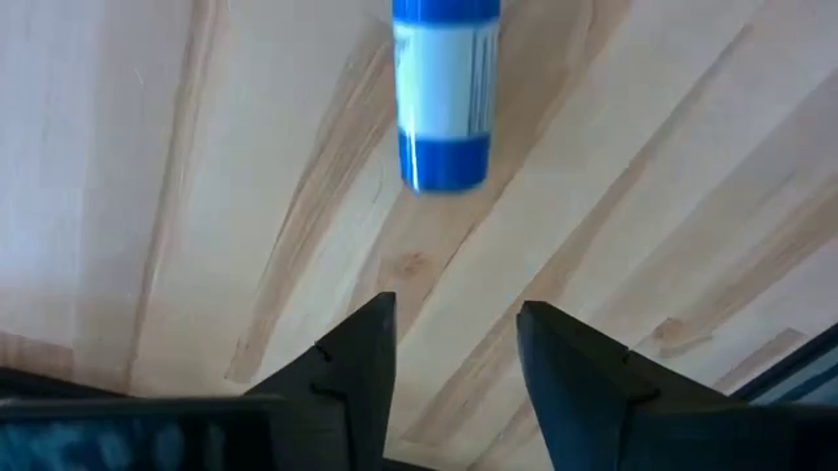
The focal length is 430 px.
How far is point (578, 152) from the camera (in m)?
0.188
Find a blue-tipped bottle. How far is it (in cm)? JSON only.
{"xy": [443, 28], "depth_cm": 12.5}
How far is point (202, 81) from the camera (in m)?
0.168
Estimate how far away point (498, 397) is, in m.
0.291
